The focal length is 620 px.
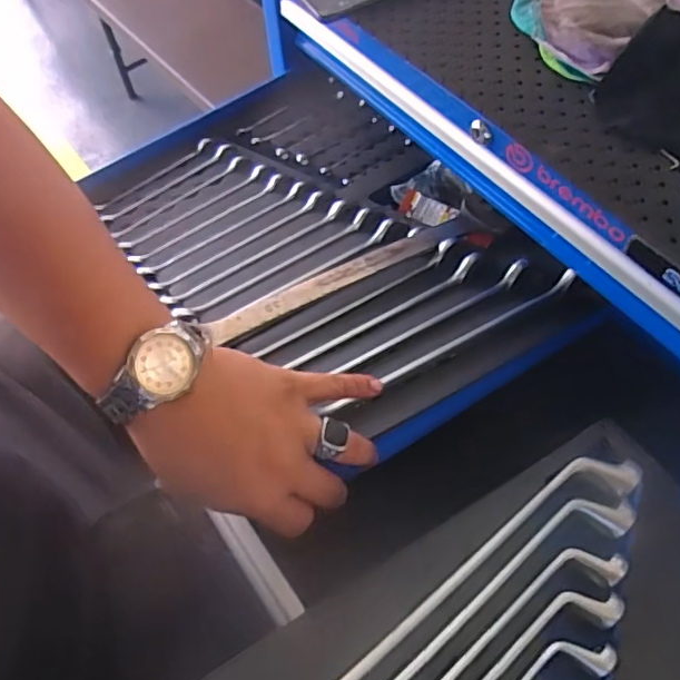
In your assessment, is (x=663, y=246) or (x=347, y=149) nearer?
(x=663, y=246)

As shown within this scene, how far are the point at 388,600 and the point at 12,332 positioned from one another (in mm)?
413

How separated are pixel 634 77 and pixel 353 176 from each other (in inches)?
11.44

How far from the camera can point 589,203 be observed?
1.446 feet

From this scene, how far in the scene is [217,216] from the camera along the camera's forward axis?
0.63 m

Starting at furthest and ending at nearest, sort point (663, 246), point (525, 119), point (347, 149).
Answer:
point (347, 149) → point (525, 119) → point (663, 246)

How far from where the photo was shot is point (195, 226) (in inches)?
24.43

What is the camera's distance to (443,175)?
0.64m

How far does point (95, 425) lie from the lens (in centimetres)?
53.2

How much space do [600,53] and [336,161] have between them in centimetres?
28.8

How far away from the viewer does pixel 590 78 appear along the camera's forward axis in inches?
18.04

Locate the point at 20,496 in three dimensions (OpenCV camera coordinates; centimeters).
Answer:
(-20.0, 9.5, 40.5)

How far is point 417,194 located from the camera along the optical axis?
24.54 inches

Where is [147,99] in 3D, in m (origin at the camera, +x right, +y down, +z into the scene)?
(-0.642, -0.800, 1.954)

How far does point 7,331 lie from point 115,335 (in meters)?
0.30

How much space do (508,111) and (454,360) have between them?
197 millimetres

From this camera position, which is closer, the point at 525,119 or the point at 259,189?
the point at 525,119

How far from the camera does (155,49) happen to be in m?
1.42

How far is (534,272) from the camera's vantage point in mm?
564

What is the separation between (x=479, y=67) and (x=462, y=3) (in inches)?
3.56

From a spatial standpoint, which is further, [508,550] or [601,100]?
[601,100]

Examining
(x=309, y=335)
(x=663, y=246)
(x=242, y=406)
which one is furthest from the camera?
(x=309, y=335)

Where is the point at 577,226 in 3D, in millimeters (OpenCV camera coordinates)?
(183, -89, 474)
